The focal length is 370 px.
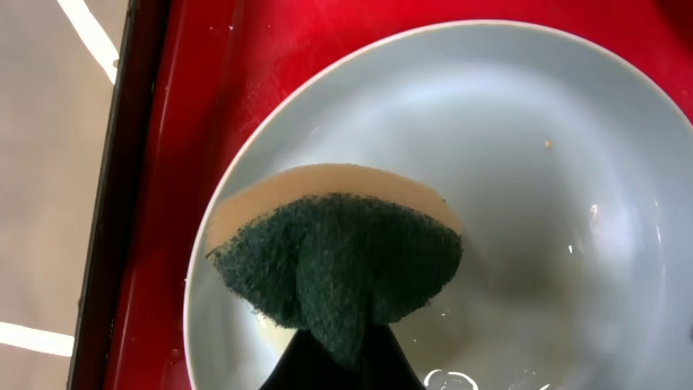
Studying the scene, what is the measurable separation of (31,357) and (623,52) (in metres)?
0.237

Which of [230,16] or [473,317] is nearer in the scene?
[230,16]

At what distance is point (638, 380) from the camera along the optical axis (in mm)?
148

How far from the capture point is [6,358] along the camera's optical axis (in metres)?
0.122

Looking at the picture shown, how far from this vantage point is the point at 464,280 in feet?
0.451

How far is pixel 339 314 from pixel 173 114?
81mm

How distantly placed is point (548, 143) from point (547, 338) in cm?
7.6

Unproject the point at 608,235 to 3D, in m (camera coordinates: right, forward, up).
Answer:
(0.102, 0.141, -0.016)

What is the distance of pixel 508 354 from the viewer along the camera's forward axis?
142 mm

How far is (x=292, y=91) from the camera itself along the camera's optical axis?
0.124 meters

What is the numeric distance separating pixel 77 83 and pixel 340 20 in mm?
87

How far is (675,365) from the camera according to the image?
143 mm

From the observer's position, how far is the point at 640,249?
14.2 cm

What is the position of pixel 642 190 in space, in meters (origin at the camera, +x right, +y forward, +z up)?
(0.113, 0.139, 0.002)

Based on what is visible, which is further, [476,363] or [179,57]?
[476,363]

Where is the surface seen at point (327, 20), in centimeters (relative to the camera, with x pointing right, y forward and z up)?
(-0.6, 12.3, 5.8)

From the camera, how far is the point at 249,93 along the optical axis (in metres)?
0.123

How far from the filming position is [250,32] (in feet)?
0.396

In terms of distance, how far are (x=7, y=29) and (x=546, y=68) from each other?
6.83 inches
